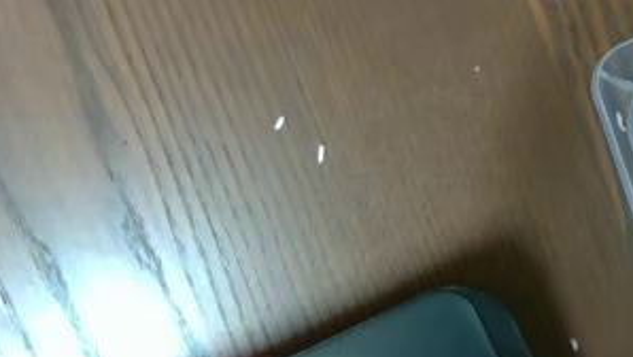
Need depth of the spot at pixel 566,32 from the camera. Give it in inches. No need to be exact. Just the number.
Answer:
11
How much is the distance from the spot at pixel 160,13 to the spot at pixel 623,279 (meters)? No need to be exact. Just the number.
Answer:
0.23
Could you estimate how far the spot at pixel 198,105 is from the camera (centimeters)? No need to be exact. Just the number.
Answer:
30
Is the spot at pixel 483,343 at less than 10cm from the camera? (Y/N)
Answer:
N
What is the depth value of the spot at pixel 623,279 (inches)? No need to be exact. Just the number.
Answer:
11
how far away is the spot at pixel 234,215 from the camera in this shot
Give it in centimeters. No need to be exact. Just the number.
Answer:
30
